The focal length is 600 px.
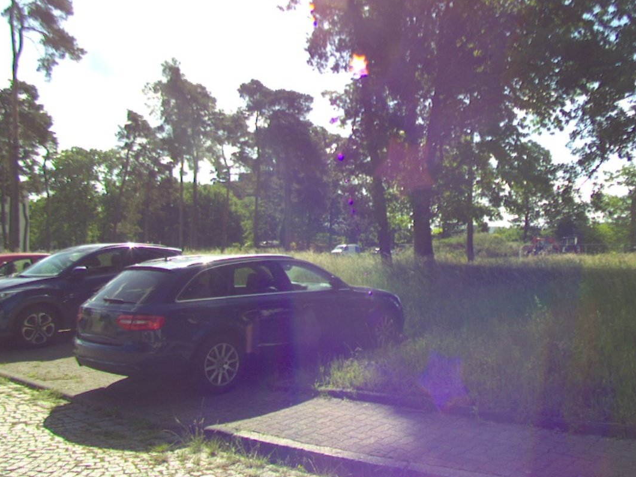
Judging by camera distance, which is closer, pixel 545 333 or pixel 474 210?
pixel 545 333

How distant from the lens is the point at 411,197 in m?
34.9

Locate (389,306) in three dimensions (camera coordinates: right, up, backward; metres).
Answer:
(1.04, -0.96, -8.59)

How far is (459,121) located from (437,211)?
9263mm

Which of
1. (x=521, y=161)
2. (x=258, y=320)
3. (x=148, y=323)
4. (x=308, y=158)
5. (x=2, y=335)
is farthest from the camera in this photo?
(x=308, y=158)

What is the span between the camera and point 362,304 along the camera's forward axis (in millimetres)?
7998

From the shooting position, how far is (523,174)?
30.5 m

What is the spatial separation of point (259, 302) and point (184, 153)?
2279 inches

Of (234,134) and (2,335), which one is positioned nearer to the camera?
(2,335)

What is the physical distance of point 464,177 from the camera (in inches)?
1214

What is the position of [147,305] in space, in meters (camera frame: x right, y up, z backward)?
(-1.65, -0.64, -5.98)

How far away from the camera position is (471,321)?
27.2 ft

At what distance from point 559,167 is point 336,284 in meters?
17.1

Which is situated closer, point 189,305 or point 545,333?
point 189,305

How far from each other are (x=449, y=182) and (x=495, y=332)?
2362 cm

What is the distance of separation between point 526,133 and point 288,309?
2620cm

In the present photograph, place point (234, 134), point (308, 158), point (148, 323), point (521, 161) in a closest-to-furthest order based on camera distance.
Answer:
point (148, 323)
point (521, 161)
point (308, 158)
point (234, 134)

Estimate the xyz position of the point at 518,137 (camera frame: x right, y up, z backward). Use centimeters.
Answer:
(1019, 496, -2984)

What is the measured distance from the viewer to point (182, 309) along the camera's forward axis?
617cm

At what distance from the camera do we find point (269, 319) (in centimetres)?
679

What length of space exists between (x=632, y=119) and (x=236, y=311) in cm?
1951

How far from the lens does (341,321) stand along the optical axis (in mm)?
7668

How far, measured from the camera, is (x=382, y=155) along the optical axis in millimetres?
29450
